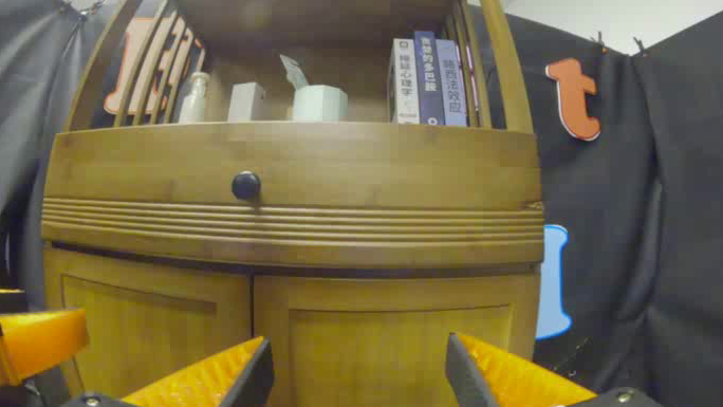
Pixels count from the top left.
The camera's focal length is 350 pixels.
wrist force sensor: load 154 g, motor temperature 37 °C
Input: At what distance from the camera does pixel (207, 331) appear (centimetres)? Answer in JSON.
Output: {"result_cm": 27.5}
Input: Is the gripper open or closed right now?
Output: Open
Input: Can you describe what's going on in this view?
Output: A wooden cabinet fills most of the view, with a drawer, two doors below and an upper shelf holding a few books and small pale objects. Dark cloth hangs behind it, decorated with some colourful letter shapes. Orange gripper fingers reach in from the bottom of the picture.
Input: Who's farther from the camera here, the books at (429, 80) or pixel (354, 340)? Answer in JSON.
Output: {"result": "books at (429, 80)"}
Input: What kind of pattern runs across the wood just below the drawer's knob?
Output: Horizontal grooves
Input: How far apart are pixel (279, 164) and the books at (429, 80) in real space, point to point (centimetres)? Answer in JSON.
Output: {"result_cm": 44.9}
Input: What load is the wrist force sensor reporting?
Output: 154 g
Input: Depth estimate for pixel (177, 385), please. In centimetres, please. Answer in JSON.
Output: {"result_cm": 9.1}
